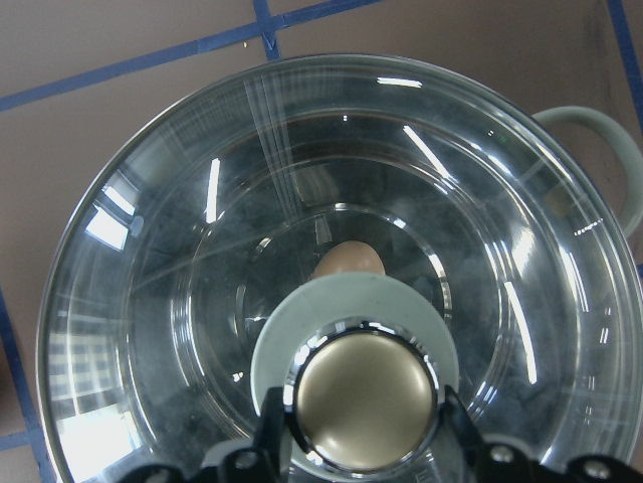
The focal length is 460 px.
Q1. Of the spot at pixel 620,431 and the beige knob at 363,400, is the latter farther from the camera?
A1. No

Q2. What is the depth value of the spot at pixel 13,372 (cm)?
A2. Roughly 34 centimetres

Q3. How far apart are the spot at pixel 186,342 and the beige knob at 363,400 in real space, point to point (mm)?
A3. Roughly 135 millimetres

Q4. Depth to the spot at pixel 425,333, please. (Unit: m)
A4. Roughly 0.16 metres

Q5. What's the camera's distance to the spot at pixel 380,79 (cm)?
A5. Roughly 19 centimetres

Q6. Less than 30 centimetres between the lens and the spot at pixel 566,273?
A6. Yes

